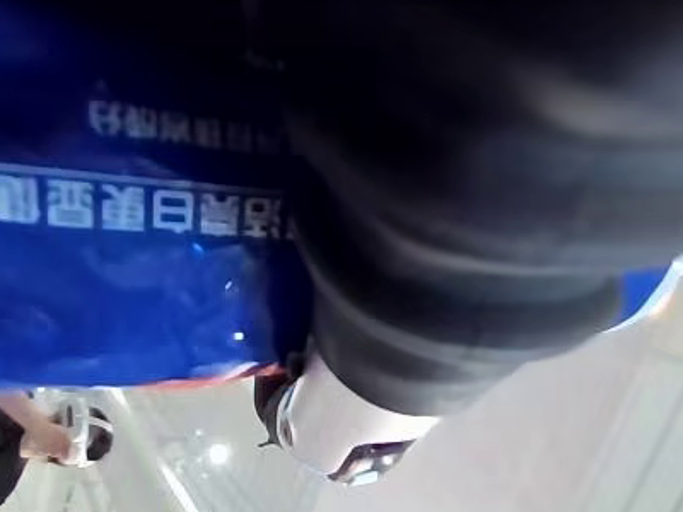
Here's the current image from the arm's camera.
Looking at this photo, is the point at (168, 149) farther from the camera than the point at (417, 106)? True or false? True.
